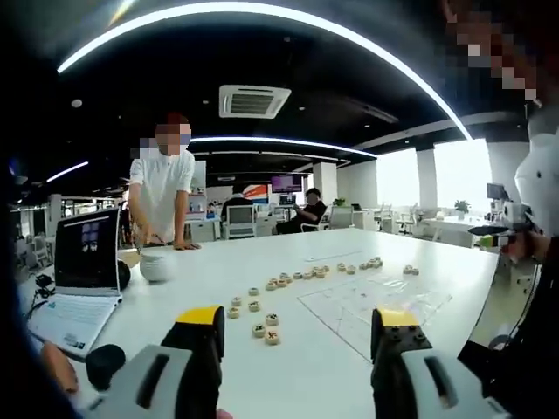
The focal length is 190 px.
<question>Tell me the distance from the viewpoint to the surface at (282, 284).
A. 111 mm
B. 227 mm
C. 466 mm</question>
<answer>C</answer>
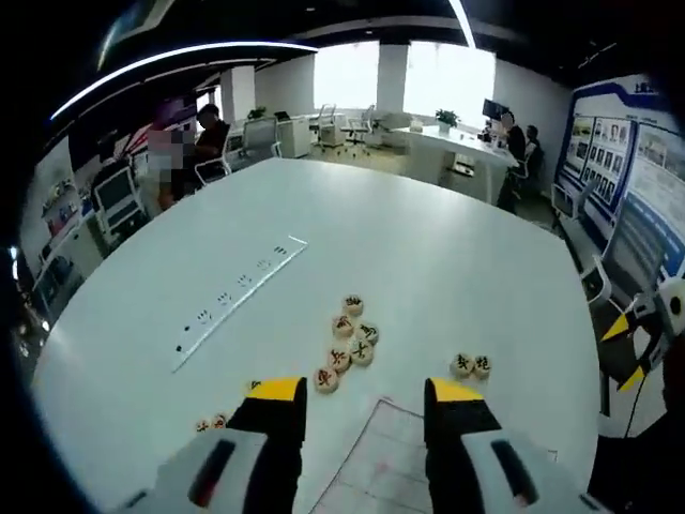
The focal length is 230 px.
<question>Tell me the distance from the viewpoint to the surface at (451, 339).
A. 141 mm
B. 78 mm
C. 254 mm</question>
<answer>C</answer>
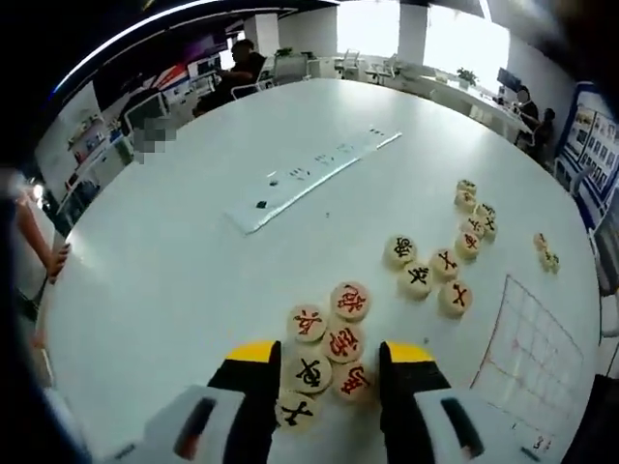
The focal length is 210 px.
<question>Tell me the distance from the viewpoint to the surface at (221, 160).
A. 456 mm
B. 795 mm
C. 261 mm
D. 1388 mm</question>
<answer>C</answer>
